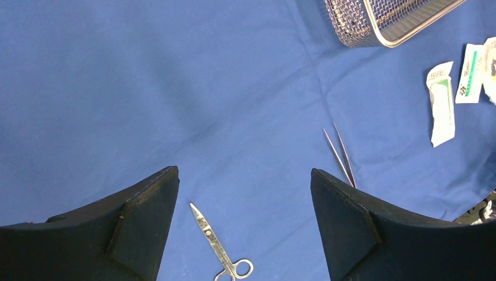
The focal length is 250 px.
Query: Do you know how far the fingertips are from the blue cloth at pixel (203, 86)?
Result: Roughly 15.4 centimeters.
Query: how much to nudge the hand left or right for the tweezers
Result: 14.5 centimeters to the right.
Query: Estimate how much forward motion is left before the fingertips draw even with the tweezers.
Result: Roughly 11.9 centimeters.
